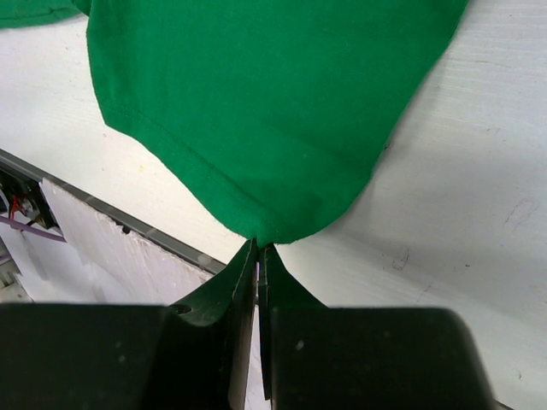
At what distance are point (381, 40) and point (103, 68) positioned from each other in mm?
154

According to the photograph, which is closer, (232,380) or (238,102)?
(232,380)

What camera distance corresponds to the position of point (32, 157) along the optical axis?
14.09 inches

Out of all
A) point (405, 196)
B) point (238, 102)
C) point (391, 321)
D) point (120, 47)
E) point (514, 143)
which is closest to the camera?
point (391, 321)

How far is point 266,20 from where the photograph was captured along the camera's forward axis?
0.125 meters

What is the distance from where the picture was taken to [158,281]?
29.9cm

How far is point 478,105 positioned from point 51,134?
331 mm

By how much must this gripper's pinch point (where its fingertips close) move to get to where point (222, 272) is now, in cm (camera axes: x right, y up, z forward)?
(-1.0, -0.3, -4.4)

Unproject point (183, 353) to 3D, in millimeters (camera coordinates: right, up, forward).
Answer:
(-10, -16, 36)

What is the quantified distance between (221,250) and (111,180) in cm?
12.0

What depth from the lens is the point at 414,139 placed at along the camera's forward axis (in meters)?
0.117

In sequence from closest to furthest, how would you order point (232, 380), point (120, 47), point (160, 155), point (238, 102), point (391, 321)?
point (391, 321) → point (232, 380) → point (238, 102) → point (120, 47) → point (160, 155)

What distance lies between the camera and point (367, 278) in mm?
159

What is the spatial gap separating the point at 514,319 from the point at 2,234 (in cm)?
83.9

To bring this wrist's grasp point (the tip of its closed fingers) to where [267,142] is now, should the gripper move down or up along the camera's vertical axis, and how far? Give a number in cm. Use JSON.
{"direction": "up", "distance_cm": 4.7}

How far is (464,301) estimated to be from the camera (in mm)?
134

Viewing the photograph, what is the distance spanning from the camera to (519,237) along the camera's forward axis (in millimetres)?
111

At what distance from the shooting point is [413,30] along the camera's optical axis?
0.328 ft

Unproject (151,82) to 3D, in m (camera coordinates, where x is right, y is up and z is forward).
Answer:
(-0.066, 0.069, 0.179)

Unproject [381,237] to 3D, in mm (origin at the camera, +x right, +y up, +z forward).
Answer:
(46, -12, 143)

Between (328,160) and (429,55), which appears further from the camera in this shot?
(328,160)

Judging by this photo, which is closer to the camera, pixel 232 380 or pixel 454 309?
pixel 232 380

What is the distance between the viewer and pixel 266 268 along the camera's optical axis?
10.7 centimetres

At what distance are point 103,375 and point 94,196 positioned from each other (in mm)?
314

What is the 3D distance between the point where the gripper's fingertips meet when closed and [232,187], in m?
0.045

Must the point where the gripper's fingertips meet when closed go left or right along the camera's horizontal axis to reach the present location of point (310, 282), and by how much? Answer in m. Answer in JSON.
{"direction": "right", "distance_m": 0.027}

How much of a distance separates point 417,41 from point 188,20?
0.099 m
